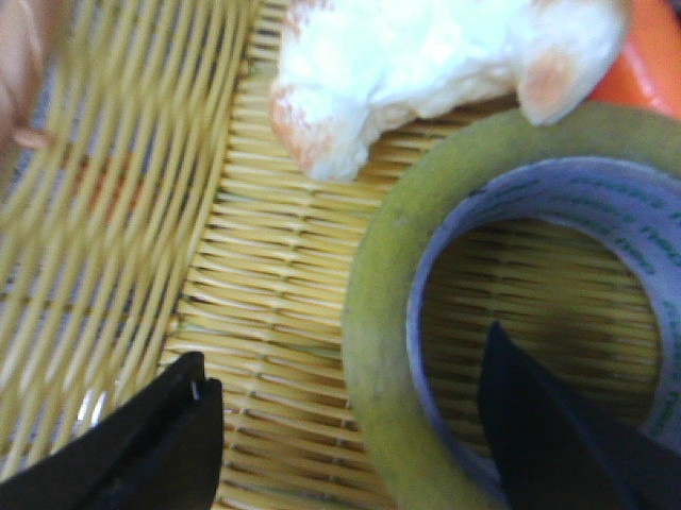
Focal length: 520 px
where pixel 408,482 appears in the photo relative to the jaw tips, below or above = Below
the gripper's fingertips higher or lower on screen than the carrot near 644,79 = Lower
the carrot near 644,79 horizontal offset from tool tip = Right 7.9 cm
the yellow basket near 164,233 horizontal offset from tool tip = Left 5.9 cm
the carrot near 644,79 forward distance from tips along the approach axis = 5.1 cm
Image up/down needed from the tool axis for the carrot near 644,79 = Up
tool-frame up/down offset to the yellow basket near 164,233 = Up 1.4 cm
